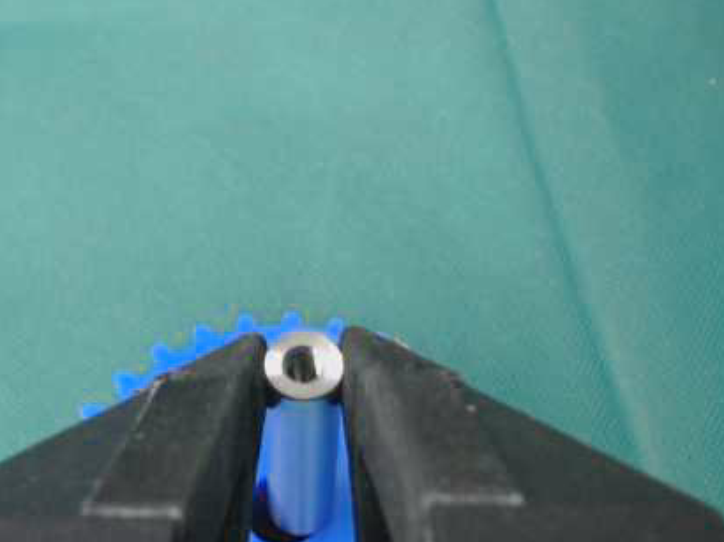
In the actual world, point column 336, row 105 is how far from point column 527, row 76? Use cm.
About 4.5 cm.
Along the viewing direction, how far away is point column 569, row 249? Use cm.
About 25.1 cm.
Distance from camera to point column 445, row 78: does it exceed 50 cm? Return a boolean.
False
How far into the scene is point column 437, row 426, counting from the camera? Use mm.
About 109 mm.
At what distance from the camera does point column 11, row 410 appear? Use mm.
About 227 mm.
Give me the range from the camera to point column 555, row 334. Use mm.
About 242 mm.
